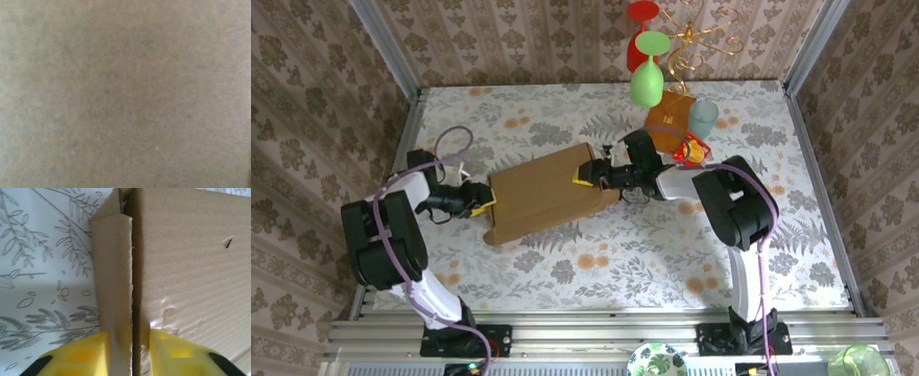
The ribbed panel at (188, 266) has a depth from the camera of 10.4 centimetres.
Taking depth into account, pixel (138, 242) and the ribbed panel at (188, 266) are 4.5 centimetres apart.
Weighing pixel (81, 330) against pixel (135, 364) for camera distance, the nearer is pixel (135, 364).
